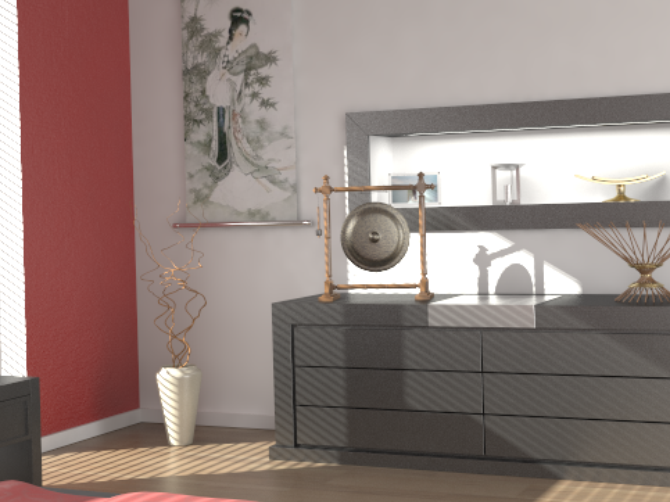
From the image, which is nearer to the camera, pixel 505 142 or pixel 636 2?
pixel 636 2

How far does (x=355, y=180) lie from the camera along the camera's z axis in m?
5.22

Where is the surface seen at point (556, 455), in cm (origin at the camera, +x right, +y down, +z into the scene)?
(78, 72, 436)

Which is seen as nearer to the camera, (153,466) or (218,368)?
(153,466)

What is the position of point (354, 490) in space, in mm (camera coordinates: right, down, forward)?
(67, 821, 4276)

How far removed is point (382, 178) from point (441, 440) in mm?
1294

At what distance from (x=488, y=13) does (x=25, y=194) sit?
2027 millimetres

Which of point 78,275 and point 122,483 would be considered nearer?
point 122,483

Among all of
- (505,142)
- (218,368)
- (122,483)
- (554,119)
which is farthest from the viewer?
(218,368)

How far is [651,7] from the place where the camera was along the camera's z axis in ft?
15.4

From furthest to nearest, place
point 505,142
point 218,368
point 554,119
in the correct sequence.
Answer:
point 218,368
point 505,142
point 554,119

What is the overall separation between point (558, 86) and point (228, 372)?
1.94 metres

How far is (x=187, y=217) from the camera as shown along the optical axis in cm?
558

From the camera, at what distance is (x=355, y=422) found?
15.3ft

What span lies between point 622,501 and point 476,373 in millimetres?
717

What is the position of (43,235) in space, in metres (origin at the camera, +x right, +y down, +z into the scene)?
(-1.21, -0.07, 5.12)

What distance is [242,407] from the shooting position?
218 inches

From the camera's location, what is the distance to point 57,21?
205 inches

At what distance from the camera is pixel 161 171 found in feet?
18.5

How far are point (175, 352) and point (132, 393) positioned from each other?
278 mm

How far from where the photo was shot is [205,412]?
559cm

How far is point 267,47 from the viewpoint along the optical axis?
211 inches

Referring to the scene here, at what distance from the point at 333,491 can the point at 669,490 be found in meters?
1.13
